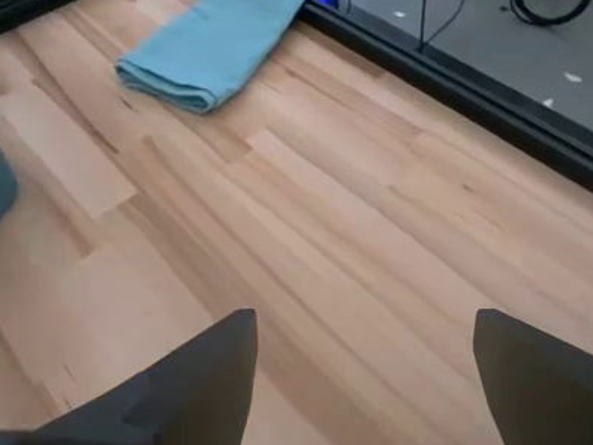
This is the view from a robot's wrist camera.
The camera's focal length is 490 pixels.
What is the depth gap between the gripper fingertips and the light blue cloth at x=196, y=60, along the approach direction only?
~40.1 cm
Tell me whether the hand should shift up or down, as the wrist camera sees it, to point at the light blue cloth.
up
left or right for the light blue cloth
left
